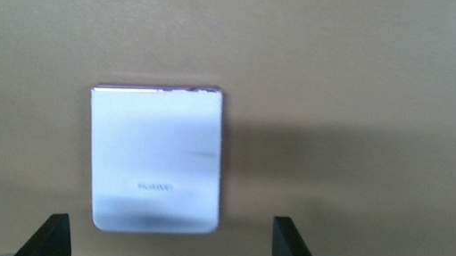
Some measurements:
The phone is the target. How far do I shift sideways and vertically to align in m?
Left by 0.01 meters, up by 0.04 meters

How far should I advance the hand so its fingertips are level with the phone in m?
Around 0.04 meters

